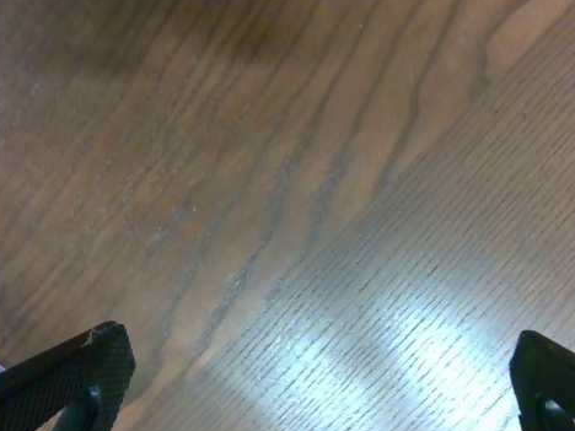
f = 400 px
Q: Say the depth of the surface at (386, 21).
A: roughly 18.3 cm
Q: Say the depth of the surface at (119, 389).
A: roughly 9.6 cm
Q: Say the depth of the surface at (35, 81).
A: roughly 18.8 cm
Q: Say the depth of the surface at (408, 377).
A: roughly 22.3 cm
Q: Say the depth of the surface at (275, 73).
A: roughly 18.8 cm
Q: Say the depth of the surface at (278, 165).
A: roughly 19.7 cm
